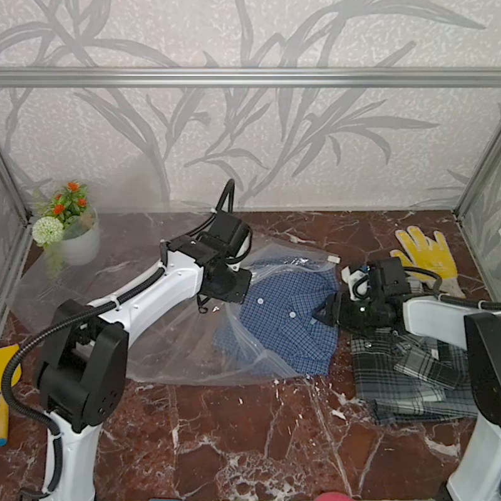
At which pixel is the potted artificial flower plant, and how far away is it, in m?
(69, 233), 1.007 m
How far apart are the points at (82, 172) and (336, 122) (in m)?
0.64
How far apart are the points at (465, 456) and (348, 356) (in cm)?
34.3
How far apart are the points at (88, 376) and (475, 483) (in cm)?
52.3
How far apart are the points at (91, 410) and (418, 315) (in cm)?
48.9
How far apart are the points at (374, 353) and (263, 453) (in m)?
0.30
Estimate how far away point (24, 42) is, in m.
0.92
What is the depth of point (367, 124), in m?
1.08
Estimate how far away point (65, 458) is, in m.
0.57
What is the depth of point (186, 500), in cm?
79.1
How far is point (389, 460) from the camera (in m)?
0.84
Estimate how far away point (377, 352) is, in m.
0.94
